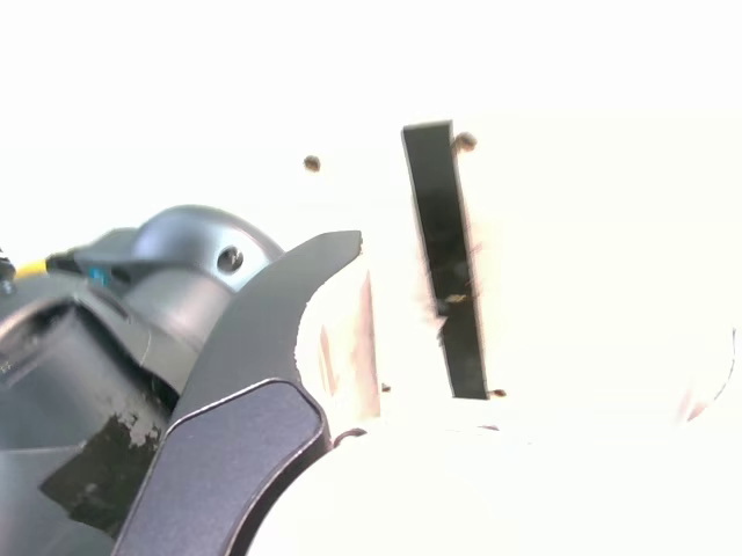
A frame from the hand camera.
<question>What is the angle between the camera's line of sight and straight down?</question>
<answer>39 degrees</answer>
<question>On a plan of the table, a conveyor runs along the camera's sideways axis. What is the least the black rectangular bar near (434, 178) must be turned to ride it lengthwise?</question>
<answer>76 degrees</answer>
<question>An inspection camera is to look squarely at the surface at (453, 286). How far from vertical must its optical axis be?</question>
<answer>0 degrees</answer>
